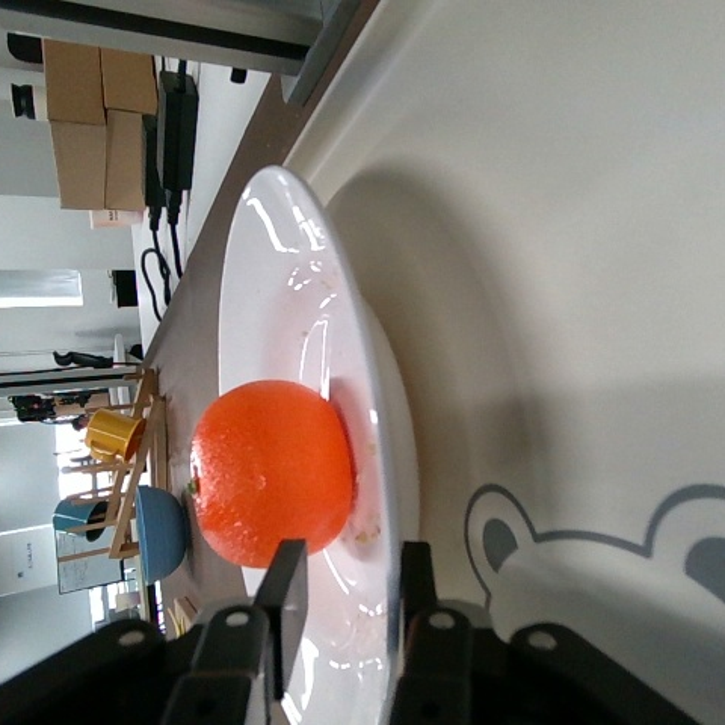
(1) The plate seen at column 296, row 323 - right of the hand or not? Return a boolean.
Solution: False
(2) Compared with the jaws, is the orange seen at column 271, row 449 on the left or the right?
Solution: Left
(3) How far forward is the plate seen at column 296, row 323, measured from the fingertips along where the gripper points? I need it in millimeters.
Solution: 117 mm
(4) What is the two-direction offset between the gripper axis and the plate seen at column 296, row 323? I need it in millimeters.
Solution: Left: 33 mm, up: 66 mm
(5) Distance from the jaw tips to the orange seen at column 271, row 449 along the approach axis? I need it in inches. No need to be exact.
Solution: 2 in
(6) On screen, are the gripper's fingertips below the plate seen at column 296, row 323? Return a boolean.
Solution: True
